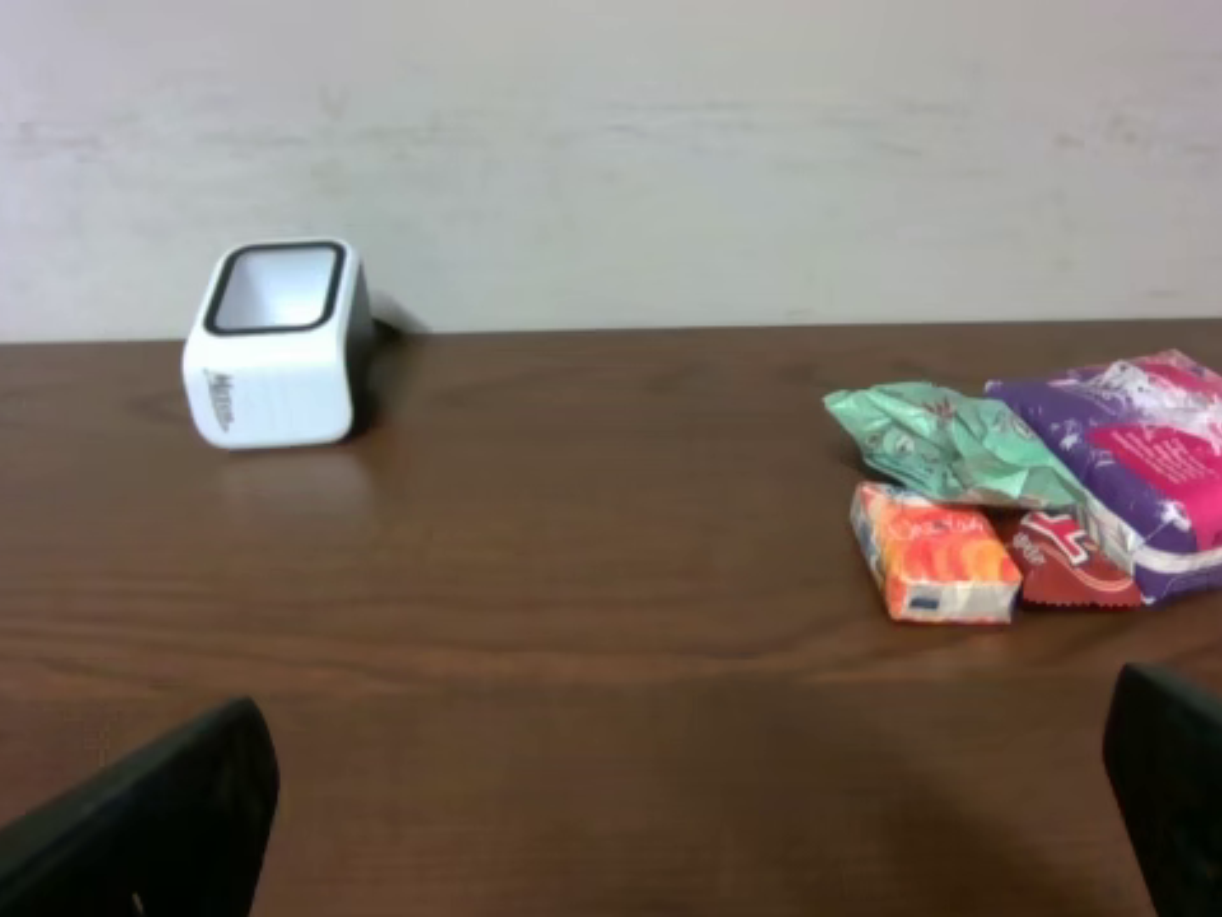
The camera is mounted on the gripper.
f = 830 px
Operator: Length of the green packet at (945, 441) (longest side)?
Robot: 10.9 centimetres
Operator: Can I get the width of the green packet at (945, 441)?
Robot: 4.7 centimetres
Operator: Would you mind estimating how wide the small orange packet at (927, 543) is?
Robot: 6.5 centimetres
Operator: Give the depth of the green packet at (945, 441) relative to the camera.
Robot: 37.9 centimetres
